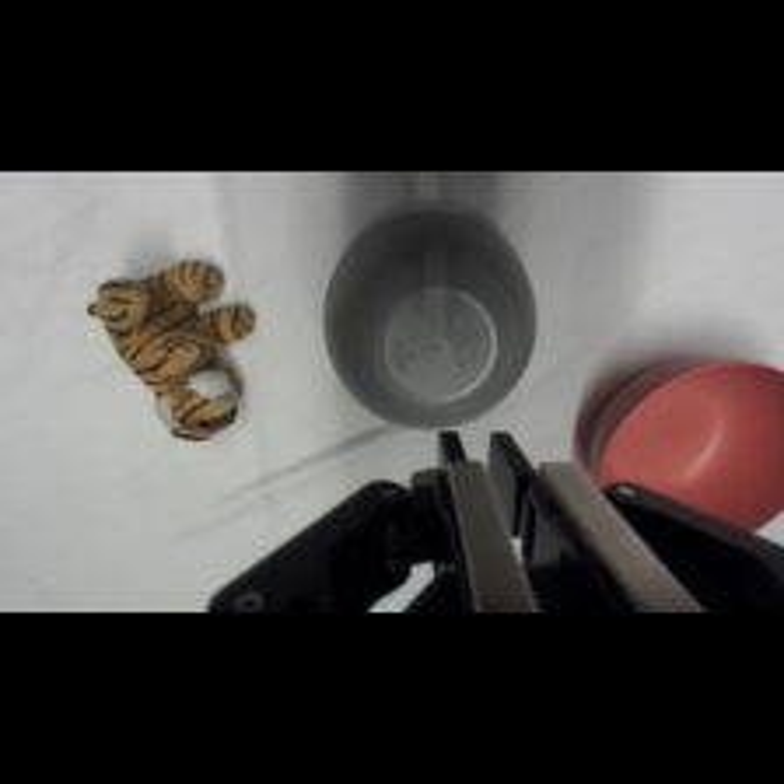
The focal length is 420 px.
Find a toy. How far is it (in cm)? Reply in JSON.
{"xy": [155, 323], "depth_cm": 30.4}
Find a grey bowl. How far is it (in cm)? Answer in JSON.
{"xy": [432, 313], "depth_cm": 29.3}
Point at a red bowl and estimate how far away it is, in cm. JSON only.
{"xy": [705, 435], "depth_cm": 40.1}
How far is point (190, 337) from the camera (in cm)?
29.4
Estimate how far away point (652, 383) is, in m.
0.34
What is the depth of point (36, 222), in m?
0.32
